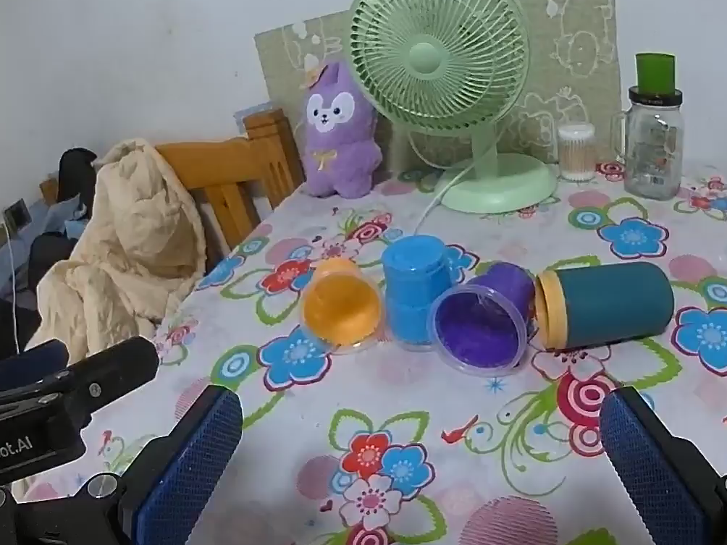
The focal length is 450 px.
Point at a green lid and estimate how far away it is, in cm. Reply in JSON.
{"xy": [656, 73], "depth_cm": 45.5}
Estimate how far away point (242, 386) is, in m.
0.377
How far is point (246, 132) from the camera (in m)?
0.796
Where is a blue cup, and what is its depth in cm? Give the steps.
Position in the image: (418, 295)
Edges: (416, 235), (424, 346)
Size in pixels = √((424 - 416)² + (346 - 235)²) = 111 px
True size ≈ 9.4 cm
Depth = focal length · true size / size in pixels = 450 · 9.4 / 111 = 38.1 cm
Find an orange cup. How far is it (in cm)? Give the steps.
Position in the image: (342, 306)
Edges: (313, 274), (366, 339)
Size in pixels = √((366 - 313)² + (339 - 274)²) = 84 px
True size ≈ 7.7 cm
Depth = focal length · true size / size in pixels = 450 · 7.7 / 84 = 41.2 cm
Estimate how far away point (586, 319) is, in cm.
32.0
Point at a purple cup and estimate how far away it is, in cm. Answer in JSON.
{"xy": [485, 324], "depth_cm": 37.5}
